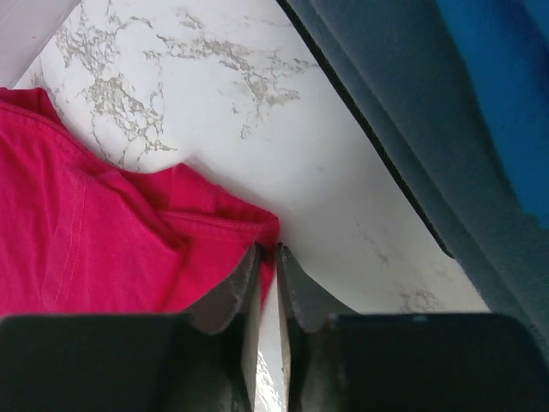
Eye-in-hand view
Relative to the camera, the point at (410,121) sits at a depth of 8.7 cm.
From the look of it, the point at (532,287) is 8.3 cm from the camera.
The distance between the lens and the point at (48,118) is 21.5 cm.
